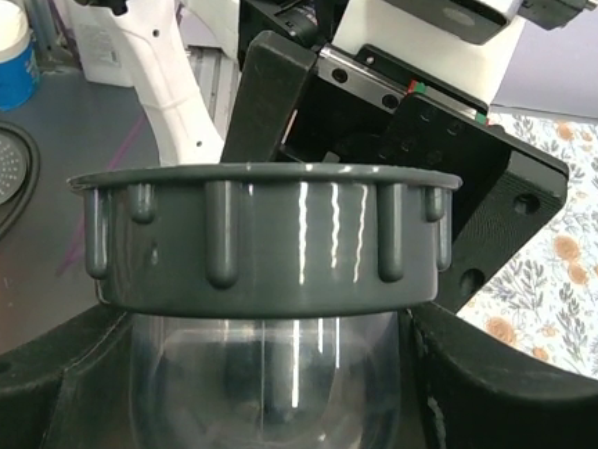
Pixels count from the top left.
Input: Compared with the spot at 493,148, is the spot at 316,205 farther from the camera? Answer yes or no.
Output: No.
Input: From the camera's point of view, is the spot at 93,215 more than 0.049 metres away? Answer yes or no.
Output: Yes.
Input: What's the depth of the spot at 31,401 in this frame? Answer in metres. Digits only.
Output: 0.054
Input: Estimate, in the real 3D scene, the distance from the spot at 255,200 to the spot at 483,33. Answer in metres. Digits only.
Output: 0.106
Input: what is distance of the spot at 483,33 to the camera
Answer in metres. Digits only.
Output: 0.161
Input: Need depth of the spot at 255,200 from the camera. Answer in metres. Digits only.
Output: 0.092
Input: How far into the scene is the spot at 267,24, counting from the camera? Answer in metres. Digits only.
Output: 0.302
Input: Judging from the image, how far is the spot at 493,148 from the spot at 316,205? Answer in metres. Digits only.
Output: 0.111
